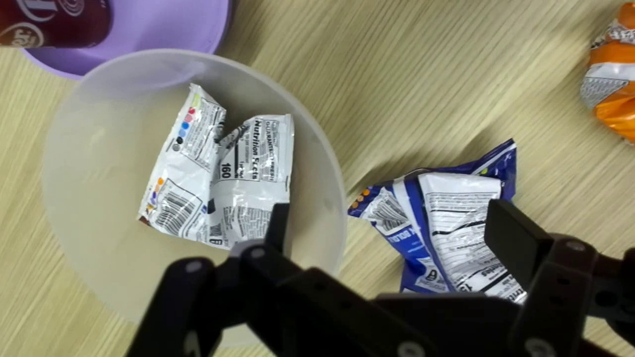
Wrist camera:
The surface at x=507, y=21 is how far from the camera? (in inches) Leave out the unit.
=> 10
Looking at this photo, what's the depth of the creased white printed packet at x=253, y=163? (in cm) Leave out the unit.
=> 27
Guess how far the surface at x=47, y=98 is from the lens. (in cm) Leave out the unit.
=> 32
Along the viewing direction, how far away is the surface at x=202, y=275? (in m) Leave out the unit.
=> 0.10
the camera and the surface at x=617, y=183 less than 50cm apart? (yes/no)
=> yes
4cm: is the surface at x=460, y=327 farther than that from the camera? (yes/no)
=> yes
